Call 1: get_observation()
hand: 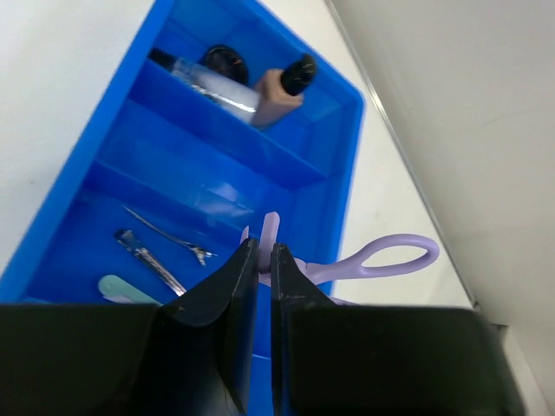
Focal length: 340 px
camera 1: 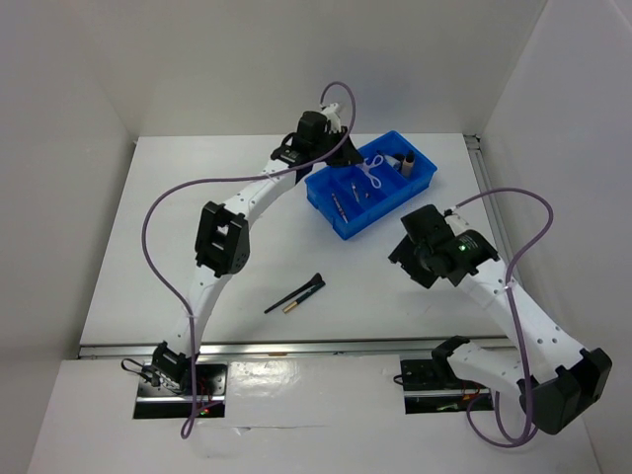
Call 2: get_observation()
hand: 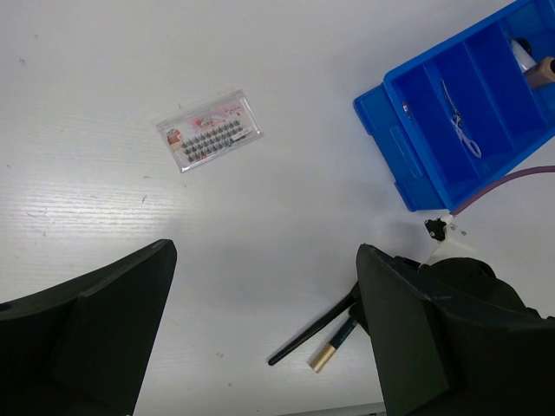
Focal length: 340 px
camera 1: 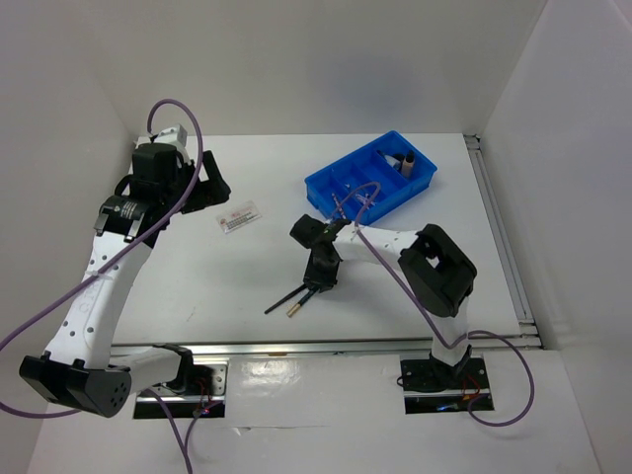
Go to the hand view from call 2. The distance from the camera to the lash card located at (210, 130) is 427 mm.
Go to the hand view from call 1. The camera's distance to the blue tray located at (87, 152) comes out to 177 mm.
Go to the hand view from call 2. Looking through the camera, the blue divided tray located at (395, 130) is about 438 mm away.
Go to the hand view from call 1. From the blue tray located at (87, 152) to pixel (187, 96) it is 100 mm.
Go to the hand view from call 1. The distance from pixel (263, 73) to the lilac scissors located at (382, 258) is 266 mm.
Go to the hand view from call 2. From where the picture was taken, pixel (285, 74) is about 461 mm away.
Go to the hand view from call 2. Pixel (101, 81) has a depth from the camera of 391 mm.
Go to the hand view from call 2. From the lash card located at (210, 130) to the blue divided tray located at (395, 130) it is 236 mm.
